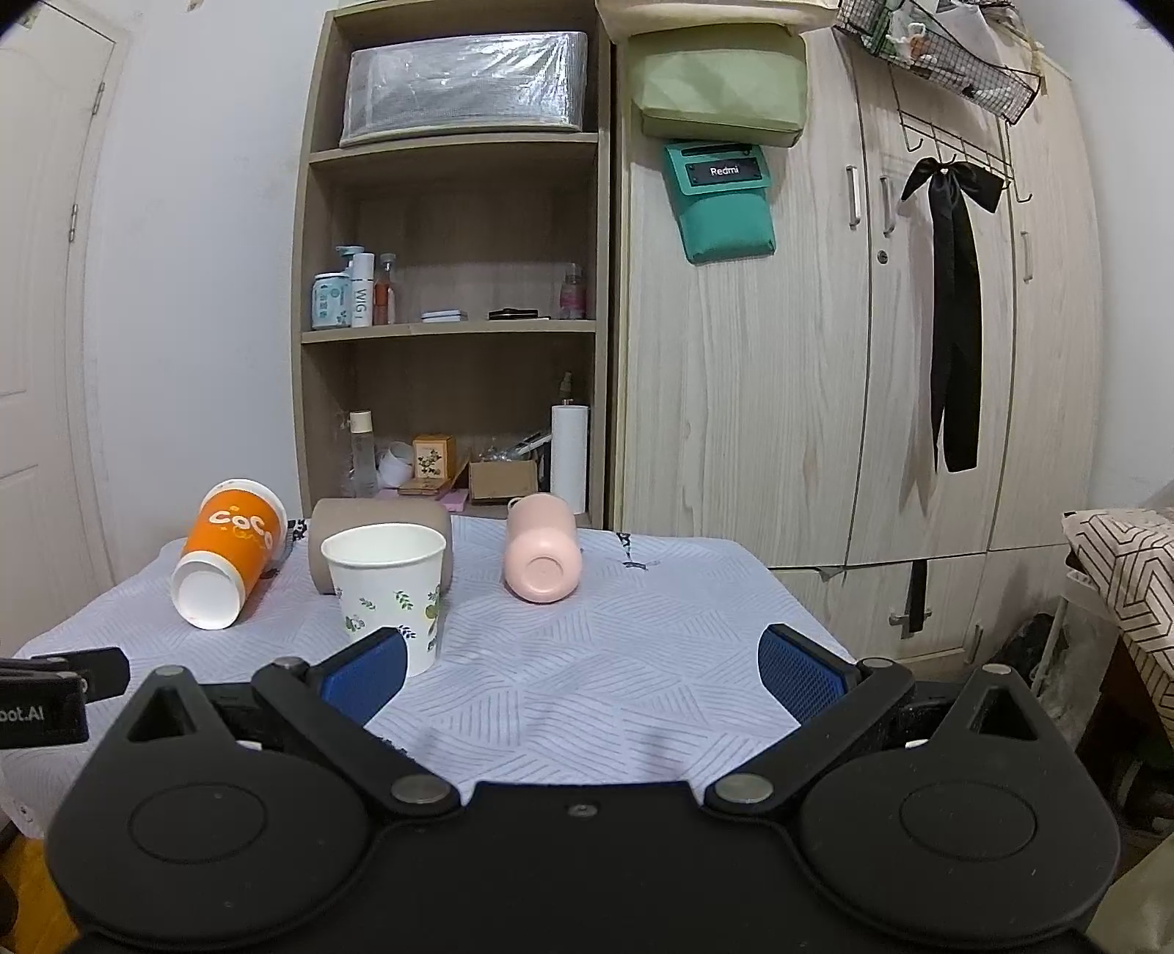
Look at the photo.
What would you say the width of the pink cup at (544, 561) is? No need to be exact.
5cm
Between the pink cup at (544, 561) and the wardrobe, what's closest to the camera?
the pink cup
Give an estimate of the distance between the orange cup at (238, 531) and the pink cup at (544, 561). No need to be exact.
24cm
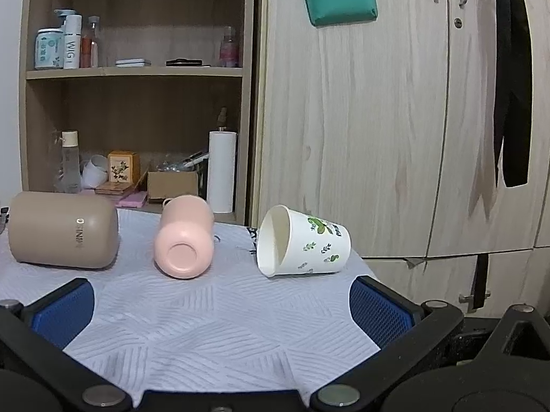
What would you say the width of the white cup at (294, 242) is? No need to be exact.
6cm
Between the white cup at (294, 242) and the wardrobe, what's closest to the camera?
the white cup
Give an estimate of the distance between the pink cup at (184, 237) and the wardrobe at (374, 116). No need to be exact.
50cm
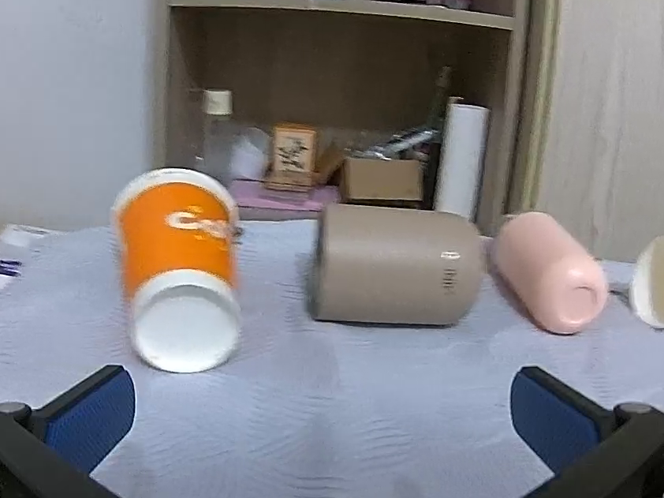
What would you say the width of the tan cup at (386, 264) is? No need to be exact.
7cm
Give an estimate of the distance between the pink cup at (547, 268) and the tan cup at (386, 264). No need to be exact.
12cm
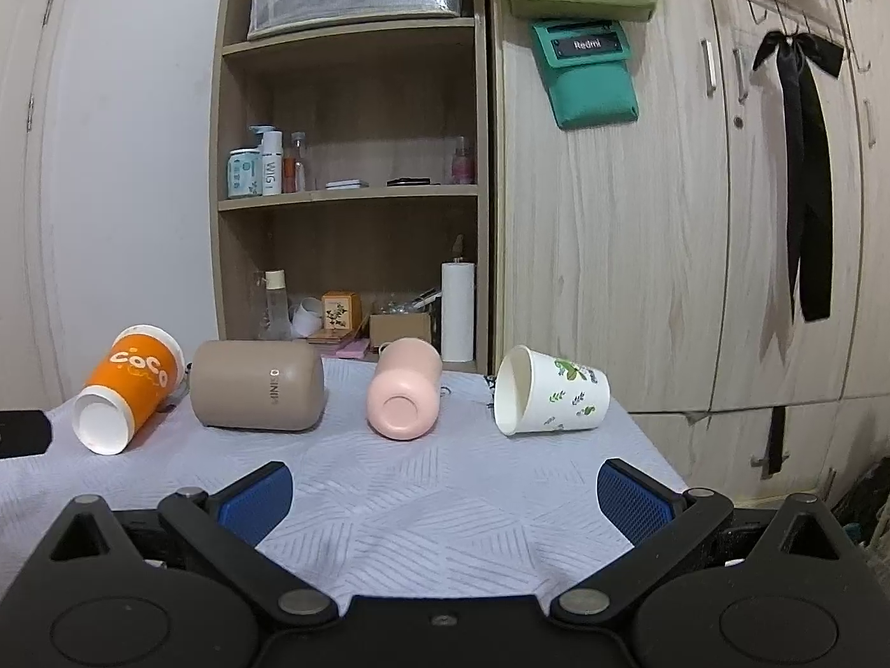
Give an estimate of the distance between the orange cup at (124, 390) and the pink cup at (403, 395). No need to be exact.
23cm
